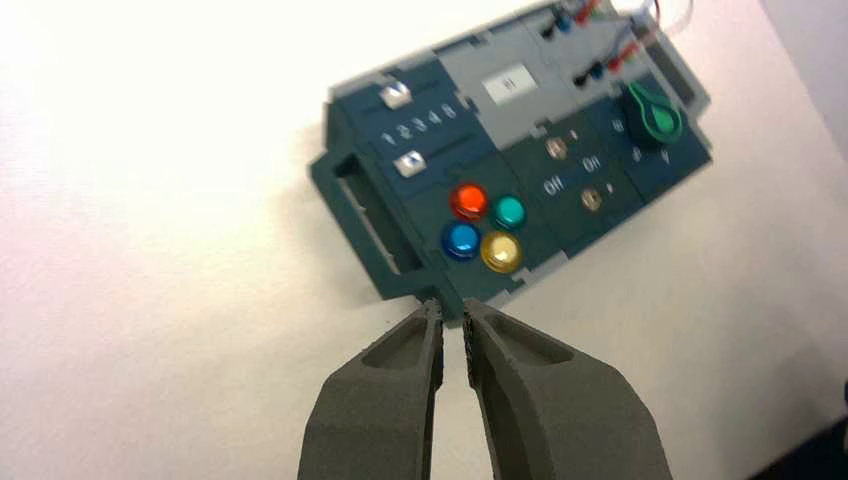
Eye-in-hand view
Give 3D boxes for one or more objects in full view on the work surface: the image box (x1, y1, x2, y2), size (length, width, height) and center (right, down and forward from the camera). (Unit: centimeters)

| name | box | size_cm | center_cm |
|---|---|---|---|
| dark green control panel | [312, 5, 710, 318] | [38.0, 21.1, 10.6] | [9.2, -8.9, 41.1] |

